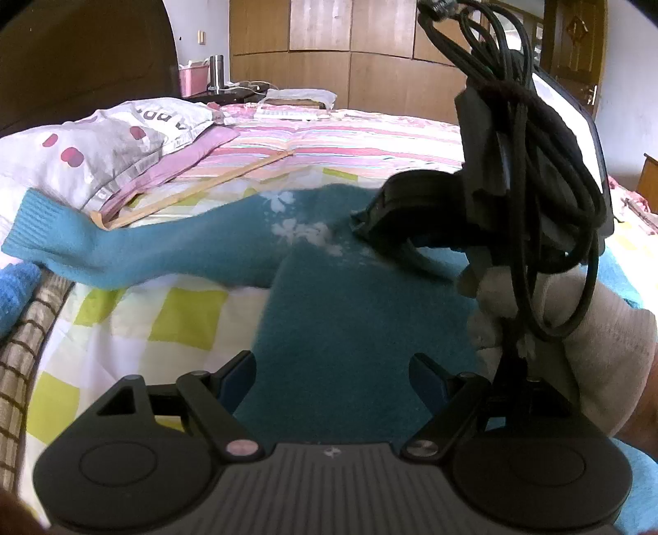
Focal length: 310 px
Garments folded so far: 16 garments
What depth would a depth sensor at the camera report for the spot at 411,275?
24.8 cm.

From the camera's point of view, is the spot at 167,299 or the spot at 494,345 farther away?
The spot at 167,299.

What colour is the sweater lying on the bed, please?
The sweater is teal blue.

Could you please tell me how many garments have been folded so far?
So far, 16 garments have been folded.

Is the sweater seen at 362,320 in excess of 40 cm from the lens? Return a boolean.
False

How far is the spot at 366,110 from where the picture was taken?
185.9 cm.

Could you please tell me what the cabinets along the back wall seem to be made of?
Wood

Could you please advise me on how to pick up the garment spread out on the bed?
Grip the fabric gently and lift it slowly so that it doesn't stretch or snag.

